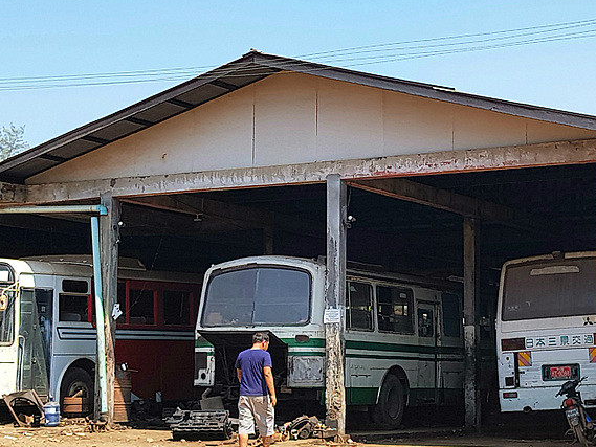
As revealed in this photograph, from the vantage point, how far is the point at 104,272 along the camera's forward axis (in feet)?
66.5

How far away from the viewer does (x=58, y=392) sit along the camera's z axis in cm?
2013

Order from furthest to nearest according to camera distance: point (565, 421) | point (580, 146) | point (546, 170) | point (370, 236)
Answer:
1. point (370, 236)
2. point (565, 421)
3. point (546, 170)
4. point (580, 146)

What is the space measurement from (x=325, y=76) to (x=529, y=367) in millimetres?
5345

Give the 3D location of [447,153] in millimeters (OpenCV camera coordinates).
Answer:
(2149, -1006, 17097)

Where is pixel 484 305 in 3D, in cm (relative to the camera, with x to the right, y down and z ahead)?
(450, 197, 2873)

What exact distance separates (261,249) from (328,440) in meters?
11.0

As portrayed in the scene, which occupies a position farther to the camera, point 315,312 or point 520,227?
point 520,227

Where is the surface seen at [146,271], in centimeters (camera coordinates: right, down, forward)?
(-275, 87, 2182)

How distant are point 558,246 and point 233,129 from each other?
10.4 metres

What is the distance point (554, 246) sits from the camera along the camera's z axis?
88.1 ft

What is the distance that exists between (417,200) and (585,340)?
13.2 ft

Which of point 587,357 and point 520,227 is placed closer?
point 587,357

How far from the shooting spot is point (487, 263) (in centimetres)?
3011

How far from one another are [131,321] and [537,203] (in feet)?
28.1

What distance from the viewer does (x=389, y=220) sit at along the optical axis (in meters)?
26.2

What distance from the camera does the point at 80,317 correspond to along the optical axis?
20721 millimetres

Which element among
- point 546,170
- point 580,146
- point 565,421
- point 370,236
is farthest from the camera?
point 370,236

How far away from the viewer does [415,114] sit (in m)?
17.5

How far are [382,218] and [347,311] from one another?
7.20 meters

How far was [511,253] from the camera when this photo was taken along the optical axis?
2938cm

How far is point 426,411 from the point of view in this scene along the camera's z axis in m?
25.0
